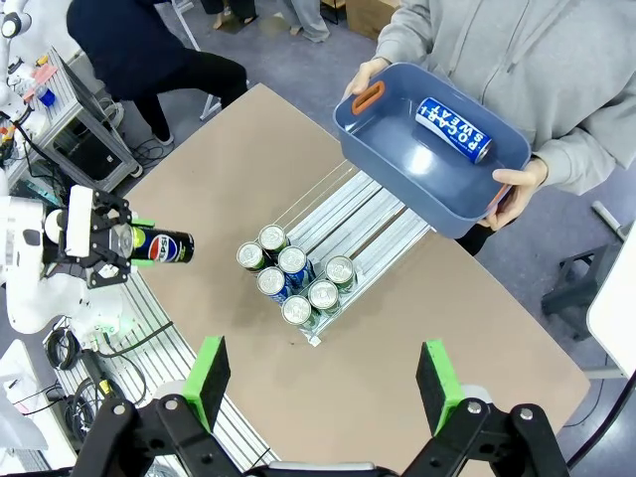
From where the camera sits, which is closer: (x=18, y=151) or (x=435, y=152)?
(x=435, y=152)

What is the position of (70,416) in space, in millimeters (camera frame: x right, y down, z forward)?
(-776, 531, 839)

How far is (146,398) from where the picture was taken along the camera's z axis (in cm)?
86.2

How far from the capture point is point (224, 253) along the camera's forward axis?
82.1cm

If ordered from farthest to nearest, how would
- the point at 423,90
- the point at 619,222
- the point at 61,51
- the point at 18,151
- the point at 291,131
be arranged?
the point at 61,51 > the point at 619,222 > the point at 18,151 > the point at 291,131 > the point at 423,90

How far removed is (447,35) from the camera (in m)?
0.548

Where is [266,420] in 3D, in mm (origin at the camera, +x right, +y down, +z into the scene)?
(-106, 365, 689)

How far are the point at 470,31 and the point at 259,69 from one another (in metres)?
1.953

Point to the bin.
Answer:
(391, 150)

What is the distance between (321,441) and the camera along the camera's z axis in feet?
2.170

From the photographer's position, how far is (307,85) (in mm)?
2043

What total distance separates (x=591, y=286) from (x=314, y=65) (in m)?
1.988

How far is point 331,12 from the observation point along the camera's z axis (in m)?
2.160

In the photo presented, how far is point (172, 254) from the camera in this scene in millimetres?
511

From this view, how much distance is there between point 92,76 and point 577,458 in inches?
158.99

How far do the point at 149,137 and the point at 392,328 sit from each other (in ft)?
6.819

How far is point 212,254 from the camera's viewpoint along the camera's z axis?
2.706 feet

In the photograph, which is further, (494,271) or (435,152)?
(494,271)
